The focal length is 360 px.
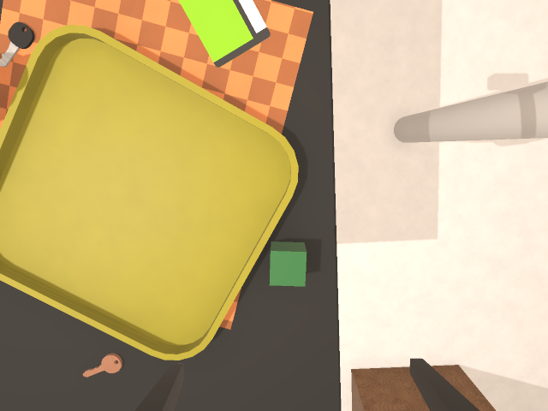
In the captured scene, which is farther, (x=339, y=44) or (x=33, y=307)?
(x=339, y=44)

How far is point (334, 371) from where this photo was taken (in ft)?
1.157

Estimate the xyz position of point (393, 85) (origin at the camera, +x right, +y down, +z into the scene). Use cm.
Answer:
(40.5, -40.7, 121.2)

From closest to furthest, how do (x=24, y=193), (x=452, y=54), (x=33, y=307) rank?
(x=24, y=193), (x=33, y=307), (x=452, y=54)

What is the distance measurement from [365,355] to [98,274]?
1.266 meters

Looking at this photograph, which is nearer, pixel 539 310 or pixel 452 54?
pixel 452 54

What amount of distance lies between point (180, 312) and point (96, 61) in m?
0.236

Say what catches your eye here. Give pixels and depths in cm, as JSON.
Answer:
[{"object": "tray", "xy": [134, 193], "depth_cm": 32.4}, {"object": "key", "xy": [106, 365], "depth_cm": 35.1}, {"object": "cube", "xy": [288, 264], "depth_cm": 30.4}, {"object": "card", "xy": [226, 26], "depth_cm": 30.2}]

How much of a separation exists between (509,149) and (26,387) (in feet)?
4.697

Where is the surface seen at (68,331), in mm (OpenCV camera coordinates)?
(-201, 124, 350)

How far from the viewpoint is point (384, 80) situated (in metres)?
1.209

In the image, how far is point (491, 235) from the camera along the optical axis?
4.231 ft

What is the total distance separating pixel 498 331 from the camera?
134.9 centimetres

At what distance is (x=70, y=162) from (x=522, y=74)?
140.2 cm

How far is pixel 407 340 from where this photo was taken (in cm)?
136.0

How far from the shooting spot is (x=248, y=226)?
12.88 inches

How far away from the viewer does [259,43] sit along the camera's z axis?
30.4 centimetres

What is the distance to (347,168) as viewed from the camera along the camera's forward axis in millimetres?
1259
